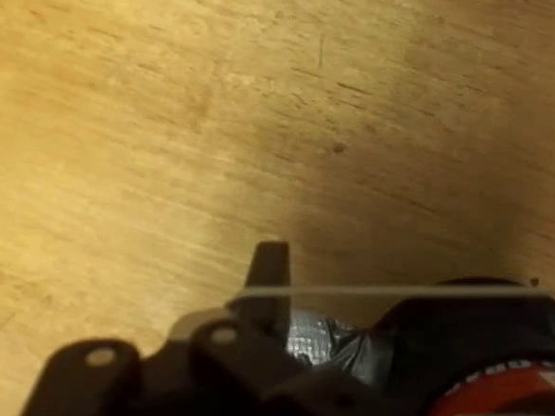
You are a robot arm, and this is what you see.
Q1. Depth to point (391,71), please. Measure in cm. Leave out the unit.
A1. 26.0

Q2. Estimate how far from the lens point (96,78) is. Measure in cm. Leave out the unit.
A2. 26.9

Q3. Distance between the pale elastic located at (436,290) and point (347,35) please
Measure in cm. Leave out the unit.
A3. 10.2

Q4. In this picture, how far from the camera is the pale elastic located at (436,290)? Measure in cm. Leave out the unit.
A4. 25.6

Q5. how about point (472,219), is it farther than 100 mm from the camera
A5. yes

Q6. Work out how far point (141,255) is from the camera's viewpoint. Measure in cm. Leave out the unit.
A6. 27.2

